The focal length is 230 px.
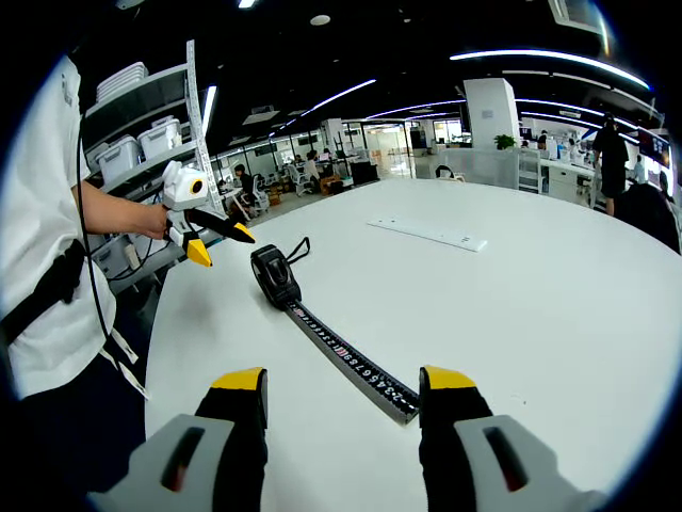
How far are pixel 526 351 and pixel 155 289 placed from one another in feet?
7.20

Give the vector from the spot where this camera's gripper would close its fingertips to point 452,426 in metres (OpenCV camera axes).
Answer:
(0.029, -0.011, -0.075)

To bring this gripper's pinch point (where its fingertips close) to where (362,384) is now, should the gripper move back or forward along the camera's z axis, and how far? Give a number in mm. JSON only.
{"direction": "forward", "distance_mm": 59}

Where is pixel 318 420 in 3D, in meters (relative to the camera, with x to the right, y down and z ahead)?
(-0.024, 0.140, 0.165)

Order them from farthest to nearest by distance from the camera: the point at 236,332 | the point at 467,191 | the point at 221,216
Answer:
the point at 467,191 → the point at 221,216 → the point at 236,332

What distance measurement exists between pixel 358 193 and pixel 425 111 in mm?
5491

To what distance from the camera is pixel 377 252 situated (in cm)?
42.5

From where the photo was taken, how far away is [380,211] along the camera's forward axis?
0.65 m

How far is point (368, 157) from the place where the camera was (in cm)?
516.0

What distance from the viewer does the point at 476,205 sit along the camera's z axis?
1.855 feet

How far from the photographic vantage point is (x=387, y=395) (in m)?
0.17

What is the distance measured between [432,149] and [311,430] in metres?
6.07

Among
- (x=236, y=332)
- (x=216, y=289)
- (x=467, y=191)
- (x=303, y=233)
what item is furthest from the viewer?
(x=467, y=191)

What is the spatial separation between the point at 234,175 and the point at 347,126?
3177mm

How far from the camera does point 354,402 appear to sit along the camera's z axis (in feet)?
0.58

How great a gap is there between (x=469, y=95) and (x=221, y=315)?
18.180 feet

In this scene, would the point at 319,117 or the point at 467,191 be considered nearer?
the point at 467,191

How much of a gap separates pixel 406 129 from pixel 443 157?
16.642 feet

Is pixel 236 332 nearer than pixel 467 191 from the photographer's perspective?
Yes

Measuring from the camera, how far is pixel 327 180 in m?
4.57

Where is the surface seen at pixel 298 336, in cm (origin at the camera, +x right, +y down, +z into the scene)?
(-5.8, 9.1, 26.8)

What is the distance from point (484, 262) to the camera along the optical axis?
321 mm

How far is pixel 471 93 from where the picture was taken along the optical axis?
3.22 metres

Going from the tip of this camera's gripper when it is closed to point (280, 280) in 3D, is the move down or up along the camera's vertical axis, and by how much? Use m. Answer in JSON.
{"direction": "up", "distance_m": 0.039}

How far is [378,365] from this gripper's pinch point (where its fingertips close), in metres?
0.10

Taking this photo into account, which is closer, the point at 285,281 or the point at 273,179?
the point at 285,281

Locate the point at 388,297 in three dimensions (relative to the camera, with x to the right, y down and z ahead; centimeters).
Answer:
(5.9, 4.6, 30.4)
